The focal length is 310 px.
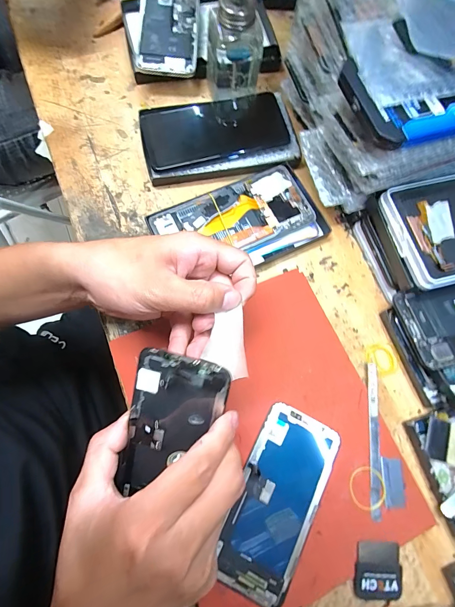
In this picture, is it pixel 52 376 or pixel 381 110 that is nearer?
pixel 381 110

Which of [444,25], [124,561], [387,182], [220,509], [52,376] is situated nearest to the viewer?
[124,561]

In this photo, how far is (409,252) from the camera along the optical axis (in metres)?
0.281

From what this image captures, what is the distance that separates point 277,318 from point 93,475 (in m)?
0.199

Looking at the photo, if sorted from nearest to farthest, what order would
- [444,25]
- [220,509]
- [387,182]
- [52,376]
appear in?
[220,509], [444,25], [387,182], [52,376]

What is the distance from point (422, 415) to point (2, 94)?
702 mm

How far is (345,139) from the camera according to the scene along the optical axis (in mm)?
268

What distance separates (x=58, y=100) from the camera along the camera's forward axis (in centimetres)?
37.1

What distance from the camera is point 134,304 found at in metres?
0.214

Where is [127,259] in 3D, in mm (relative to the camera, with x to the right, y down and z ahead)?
(-70, -31, 217)

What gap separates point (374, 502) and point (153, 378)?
21.5 cm

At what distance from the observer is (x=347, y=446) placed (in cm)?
27.6

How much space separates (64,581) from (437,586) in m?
0.284

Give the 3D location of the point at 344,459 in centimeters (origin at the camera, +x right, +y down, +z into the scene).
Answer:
(10.3, 13.6, 27.3)

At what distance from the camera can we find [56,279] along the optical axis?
0.234 metres

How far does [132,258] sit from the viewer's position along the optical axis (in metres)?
0.218

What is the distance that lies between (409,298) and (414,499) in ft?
0.582

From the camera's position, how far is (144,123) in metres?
0.353

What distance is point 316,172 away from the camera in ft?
1.055

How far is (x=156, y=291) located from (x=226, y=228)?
0.137 meters

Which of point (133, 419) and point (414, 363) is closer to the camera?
point (133, 419)

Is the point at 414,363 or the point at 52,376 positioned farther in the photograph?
the point at 52,376

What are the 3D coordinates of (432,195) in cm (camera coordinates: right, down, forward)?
(19.6, -10.3, 29.7)
